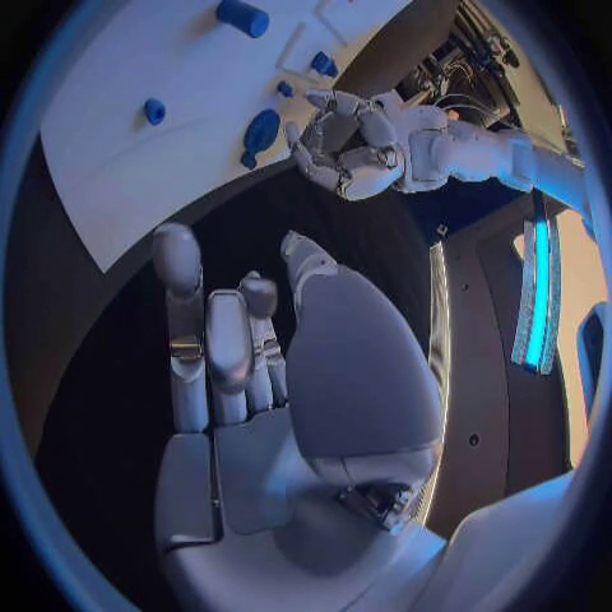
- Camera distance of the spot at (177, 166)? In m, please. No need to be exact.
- I'd estimate 0.13 m.
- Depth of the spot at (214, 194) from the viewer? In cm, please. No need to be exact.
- Looks like 26 cm.
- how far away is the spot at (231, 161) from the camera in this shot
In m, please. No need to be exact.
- It's about 0.20 m away.
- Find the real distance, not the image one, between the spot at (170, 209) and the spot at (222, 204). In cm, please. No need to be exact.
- Approximately 13 cm.
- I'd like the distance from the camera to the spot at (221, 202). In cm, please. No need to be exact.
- Maybe 28 cm.
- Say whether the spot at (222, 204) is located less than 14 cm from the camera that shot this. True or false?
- False
